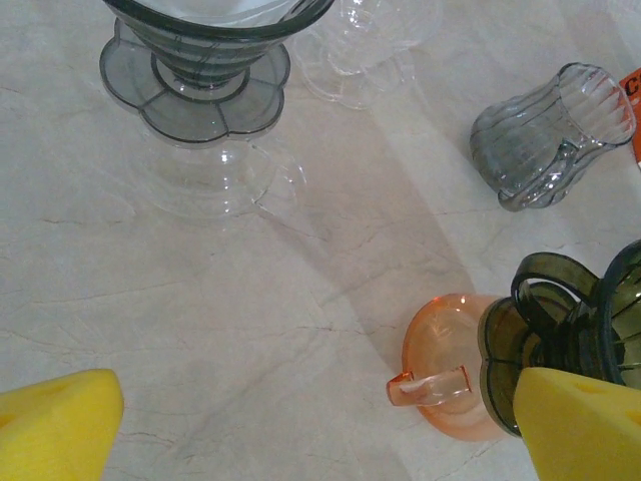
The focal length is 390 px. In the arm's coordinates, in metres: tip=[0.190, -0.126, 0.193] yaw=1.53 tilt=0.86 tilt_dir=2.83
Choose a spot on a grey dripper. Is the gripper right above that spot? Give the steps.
Grey dripper: at (200, 60)
Going straight down, the gripper lands at: (232, 392)
Gap right in the image ≈ -0.037 m
Gap up in the image ≈ 0.123 m
Image right, in the arm's axes = (cos(yaw), sin(yaw)) = (cos(1.53), sin(1.53)) = (0.041, 0.999)
Image up, in the arm's axes = (-sin(yaw), cos(yaw)) = (-0.999, 0.041)
Move = gap right × image right + gap up × image up = -0.037 × (0.041, 0.999) + 0.123 × (-0.999, 0.041) = (-0.124, -0.032) m
Goal = tip + move = (0.190, -0.126) + (-0.124, -0.032) = (0.066, -0.158) m
Length of the move = √((-0.124)² + (-0.032)²) = 0.128 m
Lined up (within 0.02 m)? 0.128 ≥ 0.02, so no
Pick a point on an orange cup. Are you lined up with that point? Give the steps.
Orange cup: at (451, 376)
Going straight down, the gripper lands at: (232, 392)
Gap right in the image ≈ 0.115 m
Gap up in the image ≈ 0.008 m
Image right, in the arm's axes = (cos(yaw), sin(yaw)) = (cos(1.53), sin(1.53)) = (0.041, 0.999)
Image up, in the arm's axes = (-sin(yaw), cos(yaw)) = (-0.999, 0.041)
Move = gap right × image right + gap up × image up = 0.115 × (0.041, 0.999) + 0.008 × (-0.999, 0.041) = (-0.003, 0.115) m
Goal = tip + move = (0.190, -0.126) + (-0.003, 0.115) = (0.187, -0.011) m
Length of the move = √((-0.003)² + 0.115²) = 0.115 m
Lined up (within 0.02 m)? 0.115 ≥ 0.02, so no
